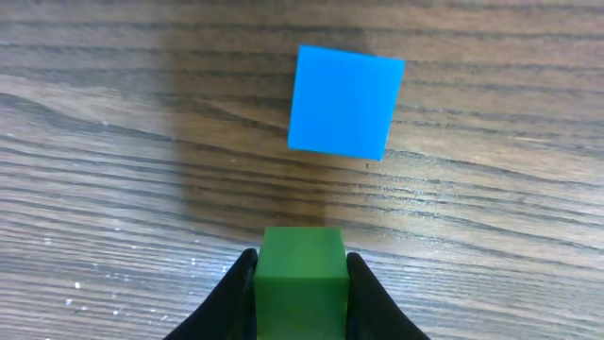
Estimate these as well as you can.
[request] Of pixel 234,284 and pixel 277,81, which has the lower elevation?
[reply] pixel 277,81
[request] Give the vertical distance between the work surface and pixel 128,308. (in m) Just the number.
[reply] 0.000
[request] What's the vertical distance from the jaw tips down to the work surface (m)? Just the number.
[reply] 0.024
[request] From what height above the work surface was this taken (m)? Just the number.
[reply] 0.107
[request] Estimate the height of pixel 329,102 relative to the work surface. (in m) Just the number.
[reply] 0.025
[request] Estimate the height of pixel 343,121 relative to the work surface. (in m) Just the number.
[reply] 0.025
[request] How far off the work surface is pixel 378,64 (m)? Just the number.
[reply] 0.026
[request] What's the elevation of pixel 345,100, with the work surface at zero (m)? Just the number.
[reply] 0.025
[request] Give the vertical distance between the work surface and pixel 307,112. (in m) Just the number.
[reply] 0.025
